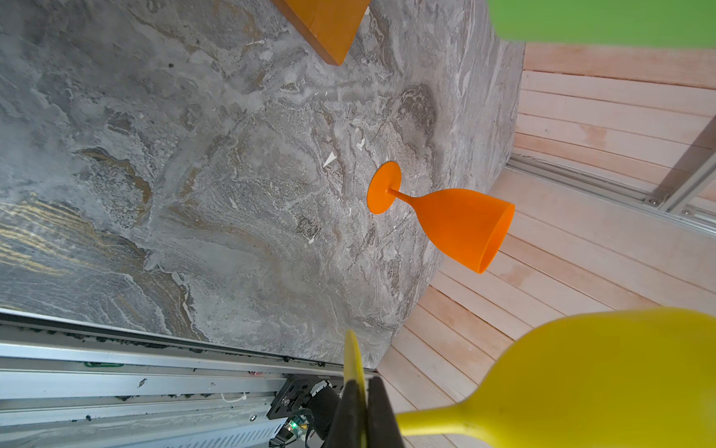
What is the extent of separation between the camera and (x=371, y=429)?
2.72 inches

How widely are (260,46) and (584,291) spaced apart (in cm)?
81.6

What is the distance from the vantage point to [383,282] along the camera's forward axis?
1.740 ft

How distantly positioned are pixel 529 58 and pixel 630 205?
1.422 feet

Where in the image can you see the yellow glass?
(616, 392)

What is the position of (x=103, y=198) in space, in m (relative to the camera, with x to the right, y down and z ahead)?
(-0.161, -0.015, 0.179)

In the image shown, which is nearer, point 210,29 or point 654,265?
point 210,29

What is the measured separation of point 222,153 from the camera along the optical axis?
22.0 centimetres

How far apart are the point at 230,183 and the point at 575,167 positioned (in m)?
0.872

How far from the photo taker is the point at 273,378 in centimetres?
38.9

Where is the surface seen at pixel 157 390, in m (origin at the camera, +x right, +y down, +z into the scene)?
(-0.191, 0.148, 0.260)

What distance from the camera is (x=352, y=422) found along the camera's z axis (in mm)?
71

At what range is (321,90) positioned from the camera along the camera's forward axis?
0.263m

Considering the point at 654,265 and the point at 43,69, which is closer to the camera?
the point at 43,69

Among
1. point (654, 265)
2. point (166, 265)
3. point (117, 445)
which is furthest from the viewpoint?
point (654, 265)

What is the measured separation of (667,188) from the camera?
2.021 ft

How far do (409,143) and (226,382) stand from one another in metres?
0.375

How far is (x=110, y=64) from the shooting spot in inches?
6.27
